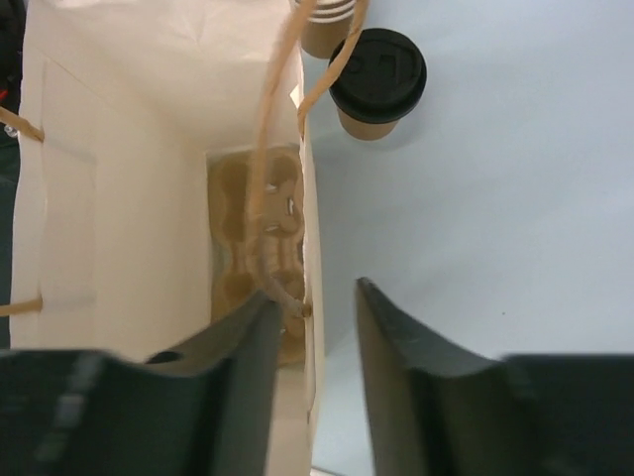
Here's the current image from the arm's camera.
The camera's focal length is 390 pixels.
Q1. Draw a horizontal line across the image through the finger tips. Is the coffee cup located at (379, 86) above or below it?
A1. above

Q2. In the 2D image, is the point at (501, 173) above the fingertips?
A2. yes

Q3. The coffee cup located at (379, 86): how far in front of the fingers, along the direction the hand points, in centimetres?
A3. 23.2cm

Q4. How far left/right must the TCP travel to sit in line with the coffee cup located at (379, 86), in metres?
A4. right 0.055m

